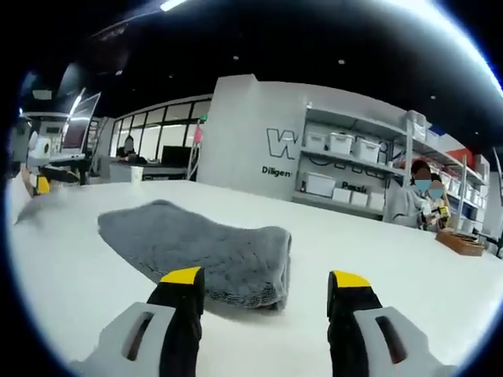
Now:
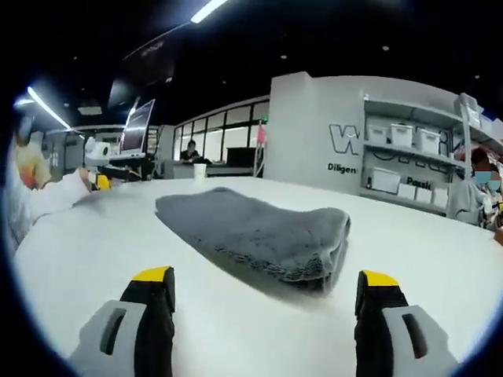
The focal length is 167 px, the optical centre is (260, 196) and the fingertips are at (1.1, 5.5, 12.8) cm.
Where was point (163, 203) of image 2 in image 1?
[104, 219]
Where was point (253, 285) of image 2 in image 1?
[214, 312]
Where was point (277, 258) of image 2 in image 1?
[234, 288]
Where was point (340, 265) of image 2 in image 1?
[288, 284]
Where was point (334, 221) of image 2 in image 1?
[277, 241]
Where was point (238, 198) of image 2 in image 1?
[178, 213]
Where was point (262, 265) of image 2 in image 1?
[221, 296]
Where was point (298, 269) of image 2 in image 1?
[255, 297]
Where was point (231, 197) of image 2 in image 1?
[171, 212]
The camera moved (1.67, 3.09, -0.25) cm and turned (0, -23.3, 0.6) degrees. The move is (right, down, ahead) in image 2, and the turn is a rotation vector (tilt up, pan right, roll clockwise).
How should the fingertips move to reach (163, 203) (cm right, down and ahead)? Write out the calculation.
Match in image 1: (104, 219)
Lens distortion: too large to triangulate
Estimated depth ≈ 28.9 cm
Right of the camera ≈ -19.2 cm
Down from the camera ≈ 1.4 cm
Offset = (right, down, depth) - fingertips = (-19.2, 1.4, 28.9) - (1.1, 5.5, 12.8) = (-20.3, -4.1, 16.1) cm
Between the fingers? no
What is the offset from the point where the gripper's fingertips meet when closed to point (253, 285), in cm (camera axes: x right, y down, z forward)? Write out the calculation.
Match in image 1: (214, 312)
Lens distortion: too large to triangulate
Estimated depth ≈ 14.2 cm
Right of the camera ≈ -0.6 cm
Down from the camera ≈ 8.5 cm
Offset = (right, down, depth) - fingertips = (-0.6, 8.5, 14.2) - (1.1, 5.5, 12.8) = (-1.7, 3.0, 1.4) cm
Between the fingers? no
